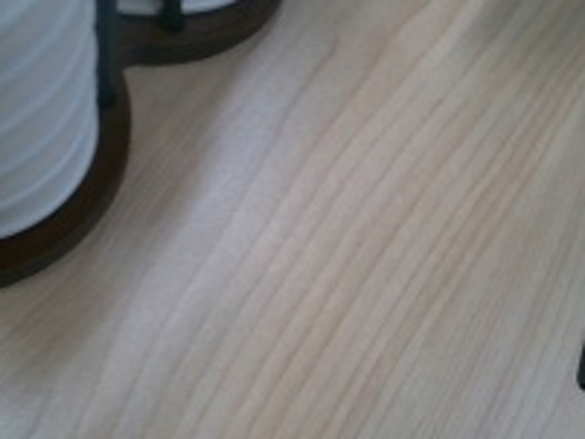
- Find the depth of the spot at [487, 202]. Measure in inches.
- ~8.7 inches.
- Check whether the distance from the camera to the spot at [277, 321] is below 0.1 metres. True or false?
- False.
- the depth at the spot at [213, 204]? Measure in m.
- ~0.195 metres.
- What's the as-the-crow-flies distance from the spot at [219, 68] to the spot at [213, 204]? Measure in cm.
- ~5.3 centimetres.
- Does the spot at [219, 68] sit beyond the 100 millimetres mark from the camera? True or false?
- True.
